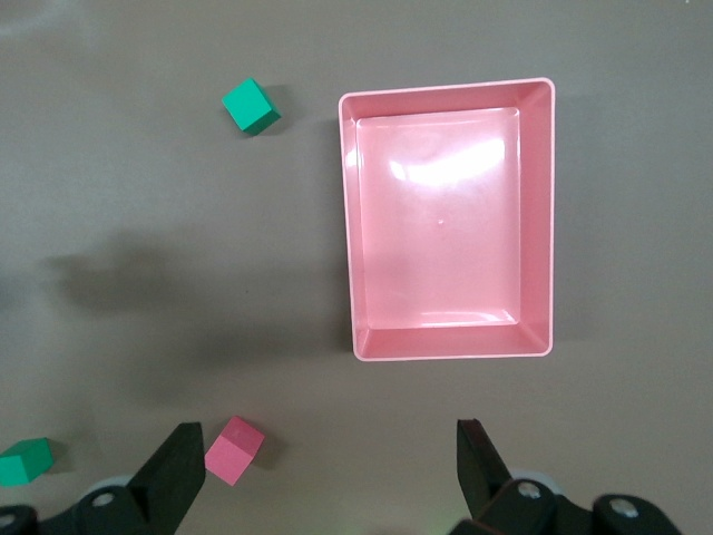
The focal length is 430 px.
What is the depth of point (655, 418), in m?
0.622
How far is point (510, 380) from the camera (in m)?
0.631
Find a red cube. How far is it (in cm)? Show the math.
Location: (235, 450)
Opposite edges: (217, 438), (250, 462)
Apparent size = sqrt((250 - 217)^2 + (462 - 438)^2) = 41 px
Real size ≈ 6.0 cm
Depth = focal length * real size / apparent size = 430 * 6.0 / 41 = 62.9 cm
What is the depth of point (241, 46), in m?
0.585
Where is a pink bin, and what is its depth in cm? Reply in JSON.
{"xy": [352, 222], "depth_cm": 55.0}
